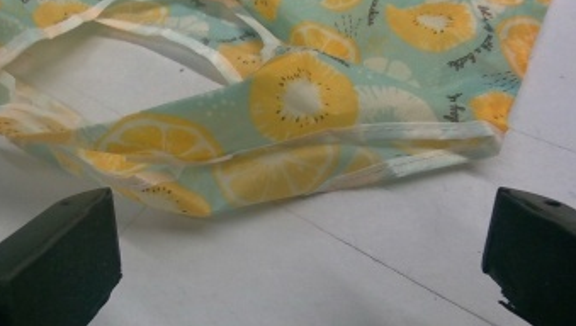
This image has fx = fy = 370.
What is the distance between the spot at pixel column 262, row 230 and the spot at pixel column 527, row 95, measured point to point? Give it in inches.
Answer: Close to 6.1 in.
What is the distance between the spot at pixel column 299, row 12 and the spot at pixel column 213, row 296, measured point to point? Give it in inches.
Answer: Close to 6.8 in.
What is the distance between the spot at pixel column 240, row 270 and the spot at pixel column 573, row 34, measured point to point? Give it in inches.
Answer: Close to 9.1 in.
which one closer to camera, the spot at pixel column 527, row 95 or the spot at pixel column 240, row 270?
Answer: The spot at pixel column 240, row 270, I think.
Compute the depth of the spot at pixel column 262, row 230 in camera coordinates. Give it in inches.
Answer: The depth is 6.1 in.
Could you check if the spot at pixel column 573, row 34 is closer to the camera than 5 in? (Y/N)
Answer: N
